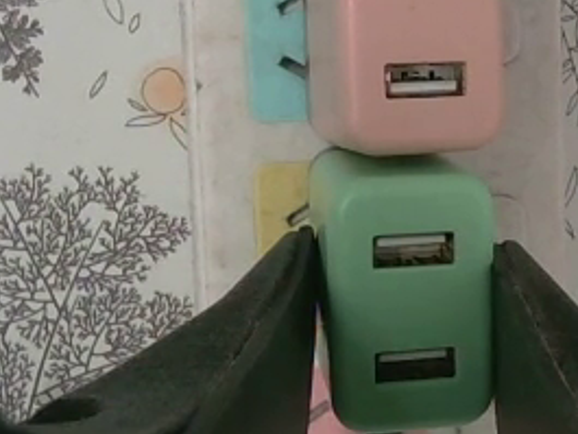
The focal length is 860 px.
[INFO] measured distance the strip seen at (528, 64) to the green plug seen at (402, 315): 7.2 centimeters.
[INFO] the strip seen at (528, 64)/the pink plug seen at (402, 20) closer to camera: The pink plug.
[INFO] camera-to-green plug seen at (402, 315) distance: 12.9 centimeters.
[INFO] further back: the surface at (210, 328) or the surface at (92, 105): The surface at (92, 105).
[INFO] depth of the surface at (22, 319): 20.3 centimeters.
